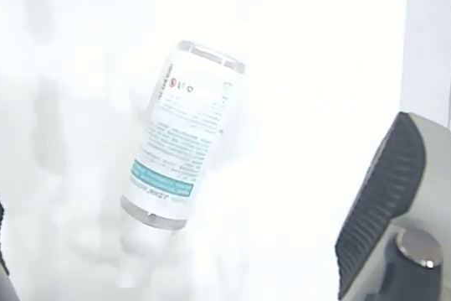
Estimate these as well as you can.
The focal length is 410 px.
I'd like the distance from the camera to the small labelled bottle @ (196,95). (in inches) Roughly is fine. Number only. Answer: 8
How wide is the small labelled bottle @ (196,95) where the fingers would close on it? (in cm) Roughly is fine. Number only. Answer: 4
